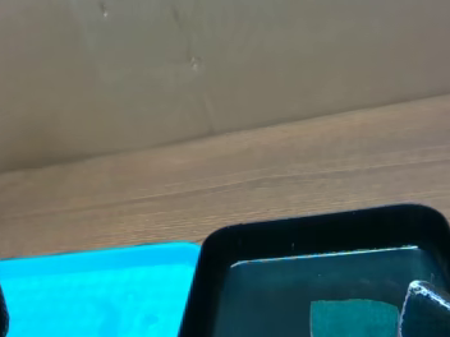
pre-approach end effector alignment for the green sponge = right 0.091 metres, down 0.130 metres
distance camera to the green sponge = 0.253 metres
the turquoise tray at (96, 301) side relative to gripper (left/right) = left
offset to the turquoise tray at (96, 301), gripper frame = left 0.100 metres, down 0.218 metres, forward 0.221 metres
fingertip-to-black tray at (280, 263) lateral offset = right 0.066 metres
